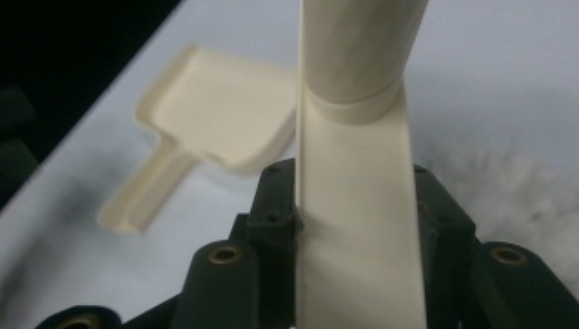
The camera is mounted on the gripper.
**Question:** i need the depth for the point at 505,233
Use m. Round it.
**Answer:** 0.19 meters

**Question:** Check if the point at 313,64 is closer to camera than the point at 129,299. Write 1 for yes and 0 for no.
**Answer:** 1

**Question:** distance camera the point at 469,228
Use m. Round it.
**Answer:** 0.08 meters

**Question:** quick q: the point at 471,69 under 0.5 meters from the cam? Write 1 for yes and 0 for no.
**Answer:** 1

